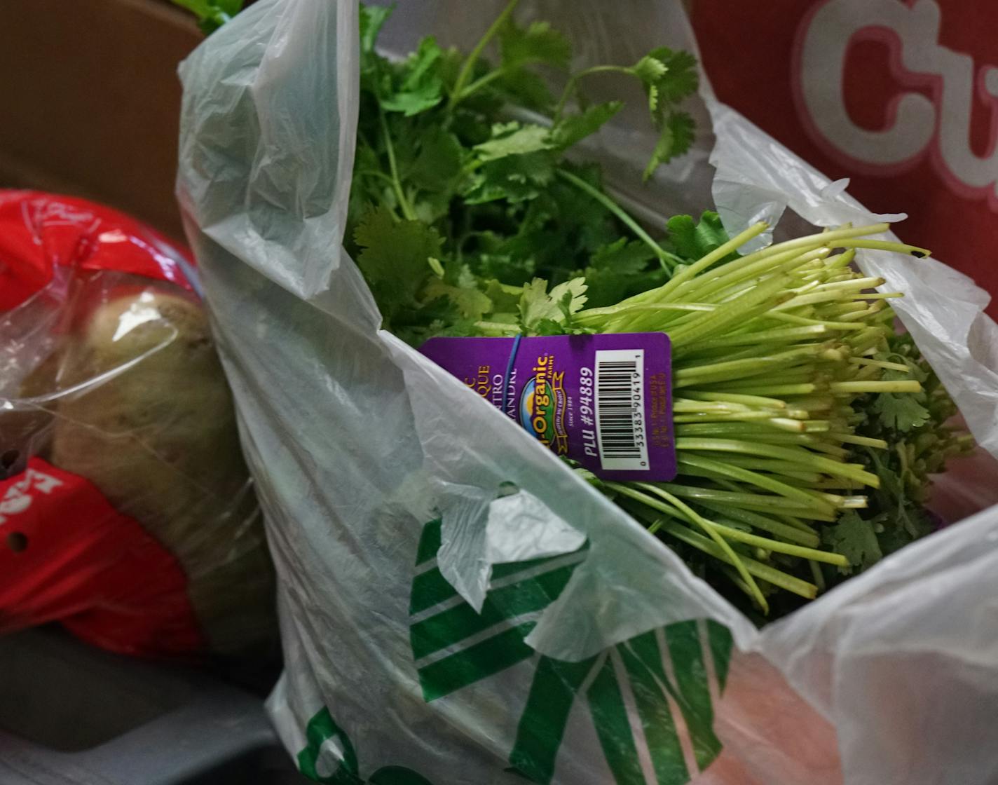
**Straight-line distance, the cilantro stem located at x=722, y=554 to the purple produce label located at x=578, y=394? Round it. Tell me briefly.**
Estimated: 0.06 metres.

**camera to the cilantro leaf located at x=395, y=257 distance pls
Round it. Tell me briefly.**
About 0.47 metres.

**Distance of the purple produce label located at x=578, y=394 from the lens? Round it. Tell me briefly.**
I'd estimate 0.42 metres.

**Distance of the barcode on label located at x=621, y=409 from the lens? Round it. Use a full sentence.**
The barcode on label located at x=621, y=409 sits about 0.41 metres away.

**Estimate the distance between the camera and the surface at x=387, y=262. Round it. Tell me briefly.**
Approximately 0.47 metres.

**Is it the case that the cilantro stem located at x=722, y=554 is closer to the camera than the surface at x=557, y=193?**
Yes

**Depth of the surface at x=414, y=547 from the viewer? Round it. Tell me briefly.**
It's 0.44 metres away.

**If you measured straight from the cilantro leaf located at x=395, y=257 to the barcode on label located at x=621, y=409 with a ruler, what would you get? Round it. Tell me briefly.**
I'd say 0.10 metres.

